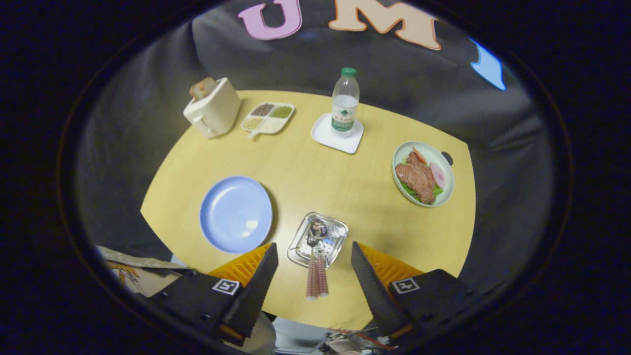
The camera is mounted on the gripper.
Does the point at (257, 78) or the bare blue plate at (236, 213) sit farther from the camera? The point at (257, 78) is further away.
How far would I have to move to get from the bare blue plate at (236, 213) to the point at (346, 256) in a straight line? About 0.287 meters.
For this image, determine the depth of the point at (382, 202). Around 0.368 meters.
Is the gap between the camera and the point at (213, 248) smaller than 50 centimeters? yes
